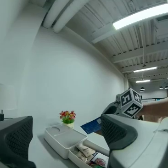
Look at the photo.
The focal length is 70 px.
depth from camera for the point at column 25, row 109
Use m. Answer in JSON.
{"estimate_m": 0.74}

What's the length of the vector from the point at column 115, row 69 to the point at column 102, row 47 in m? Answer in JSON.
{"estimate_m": 1.63}

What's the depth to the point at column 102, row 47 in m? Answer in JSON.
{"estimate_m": 2.57}

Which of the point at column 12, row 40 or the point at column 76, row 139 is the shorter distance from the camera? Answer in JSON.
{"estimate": "point at column 76, row 139"}

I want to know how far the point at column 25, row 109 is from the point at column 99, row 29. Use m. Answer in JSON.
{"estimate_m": 2.56}

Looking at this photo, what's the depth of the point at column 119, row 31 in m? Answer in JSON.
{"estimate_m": 1.76}

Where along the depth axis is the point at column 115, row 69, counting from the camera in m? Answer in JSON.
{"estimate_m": 3.73}

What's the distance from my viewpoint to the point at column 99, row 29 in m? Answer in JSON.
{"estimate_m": 1.72}

